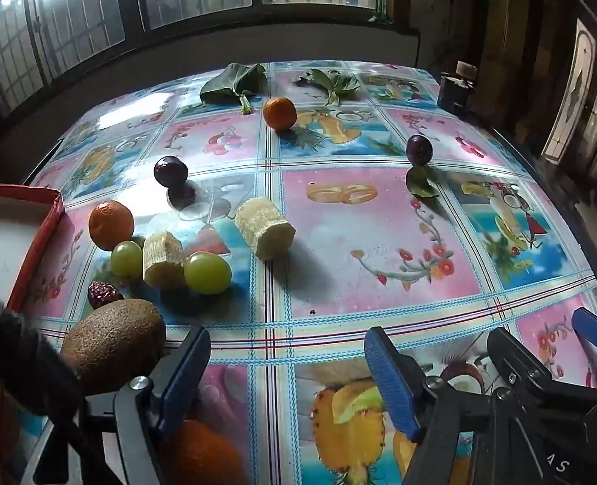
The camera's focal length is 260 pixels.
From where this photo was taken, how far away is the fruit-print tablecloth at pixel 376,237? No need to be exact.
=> roughly 7 in
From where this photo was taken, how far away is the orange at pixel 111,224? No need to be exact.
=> roughly 6 in
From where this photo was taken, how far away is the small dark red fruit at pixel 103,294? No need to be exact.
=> roughly 5 in
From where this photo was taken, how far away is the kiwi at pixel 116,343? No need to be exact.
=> roughly 3 in
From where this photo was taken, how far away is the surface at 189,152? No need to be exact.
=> roughly 10 in
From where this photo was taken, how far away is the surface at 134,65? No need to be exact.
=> roughly 33 in
